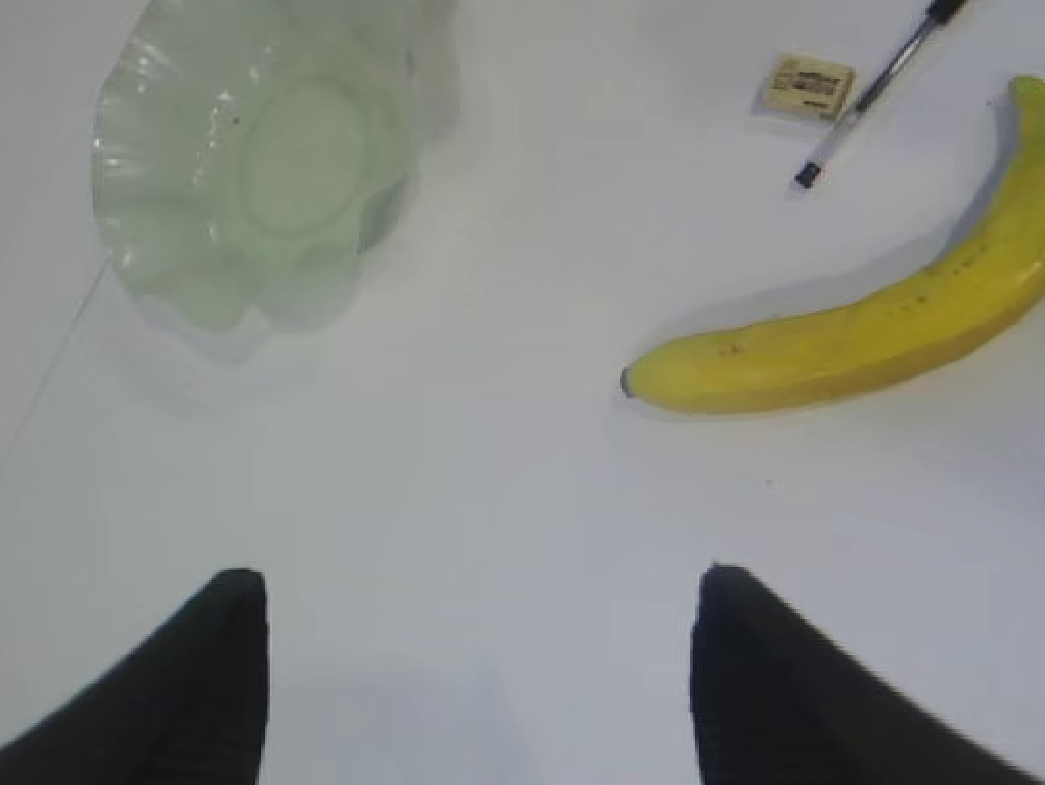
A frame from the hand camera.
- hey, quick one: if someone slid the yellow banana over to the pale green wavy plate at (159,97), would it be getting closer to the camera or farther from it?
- Farther.
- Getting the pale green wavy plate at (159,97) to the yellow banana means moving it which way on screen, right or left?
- Right.
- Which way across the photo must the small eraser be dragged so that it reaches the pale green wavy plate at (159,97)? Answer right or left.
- Left.
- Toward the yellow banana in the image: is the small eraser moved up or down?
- Down.
